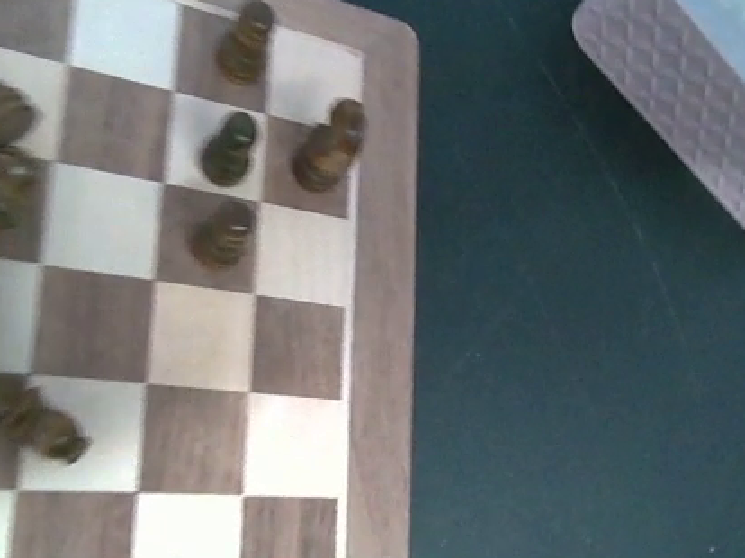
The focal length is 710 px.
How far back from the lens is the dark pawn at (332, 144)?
~21 centimeters

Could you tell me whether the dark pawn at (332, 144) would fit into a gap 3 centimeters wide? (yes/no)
Yes

